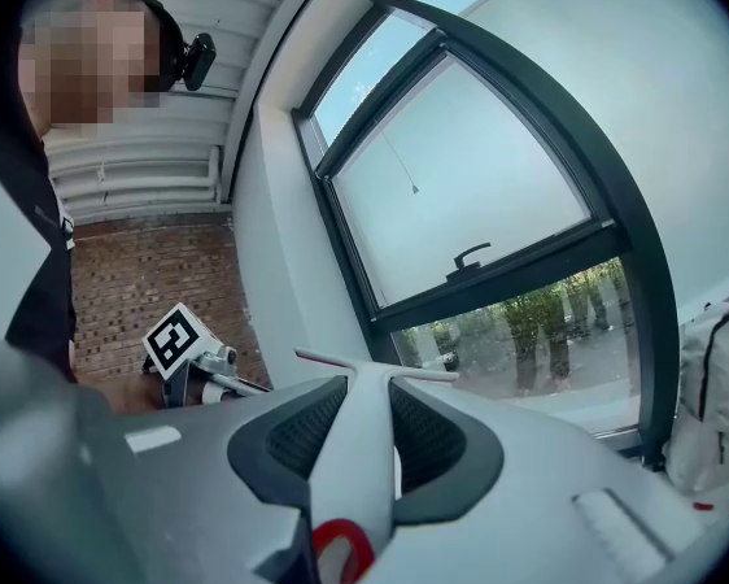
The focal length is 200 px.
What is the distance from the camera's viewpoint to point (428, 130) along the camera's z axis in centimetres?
56.9

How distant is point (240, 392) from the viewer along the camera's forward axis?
0.556ft

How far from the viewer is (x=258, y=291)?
1.158 m

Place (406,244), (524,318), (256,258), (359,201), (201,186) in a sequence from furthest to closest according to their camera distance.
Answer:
(201,186), (256,258), (359,201), (406,244), (524,318)

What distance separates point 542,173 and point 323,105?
1333 millimetres

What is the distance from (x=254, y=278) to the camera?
1187 mm

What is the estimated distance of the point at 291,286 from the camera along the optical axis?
29.34 inches

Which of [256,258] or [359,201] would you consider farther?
[256,258]

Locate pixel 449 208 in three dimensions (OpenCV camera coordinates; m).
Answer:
(0.285, -0.281, 0.592)

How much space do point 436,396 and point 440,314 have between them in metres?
0.585

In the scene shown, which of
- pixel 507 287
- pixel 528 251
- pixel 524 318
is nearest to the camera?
pixel 528 251

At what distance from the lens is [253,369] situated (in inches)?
58.21

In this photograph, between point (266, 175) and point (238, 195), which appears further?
point (238, 195)

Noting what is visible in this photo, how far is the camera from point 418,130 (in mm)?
597

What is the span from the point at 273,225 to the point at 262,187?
0.261 m

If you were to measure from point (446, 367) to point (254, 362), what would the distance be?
1.489 meters

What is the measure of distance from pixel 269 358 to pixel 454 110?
5.642ft

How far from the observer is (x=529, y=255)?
39.6cm

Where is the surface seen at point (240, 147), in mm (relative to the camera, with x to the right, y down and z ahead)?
(-1007, -1138, 1201)

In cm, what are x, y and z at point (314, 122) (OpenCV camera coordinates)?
(-34.8, -112.3, 103.8)

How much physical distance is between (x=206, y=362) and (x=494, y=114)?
0.875 m

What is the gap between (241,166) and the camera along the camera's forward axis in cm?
121.8

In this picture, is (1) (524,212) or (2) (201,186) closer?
(1) (524,212)
